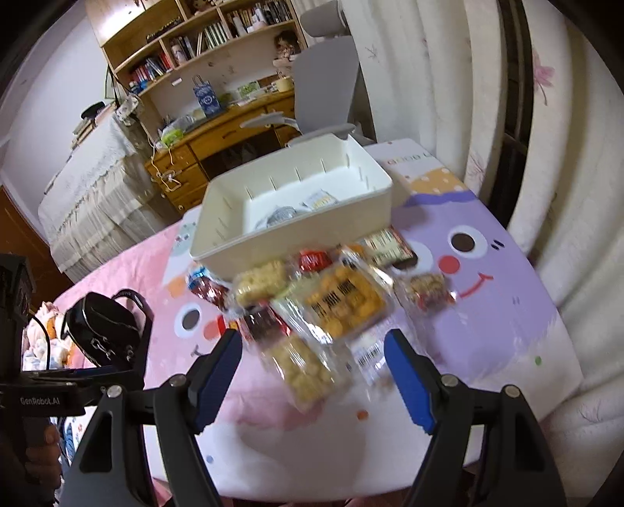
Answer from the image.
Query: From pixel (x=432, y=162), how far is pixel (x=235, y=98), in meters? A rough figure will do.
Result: 1.59 meters
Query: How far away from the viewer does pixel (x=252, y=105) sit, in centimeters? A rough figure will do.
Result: 105 centimeters
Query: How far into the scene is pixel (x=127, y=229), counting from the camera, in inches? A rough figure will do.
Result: 51 inches
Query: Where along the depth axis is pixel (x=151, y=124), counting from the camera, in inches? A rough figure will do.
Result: 46 inches
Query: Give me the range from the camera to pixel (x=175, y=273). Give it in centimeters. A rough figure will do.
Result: 46 centimeters
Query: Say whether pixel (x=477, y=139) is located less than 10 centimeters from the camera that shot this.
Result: no
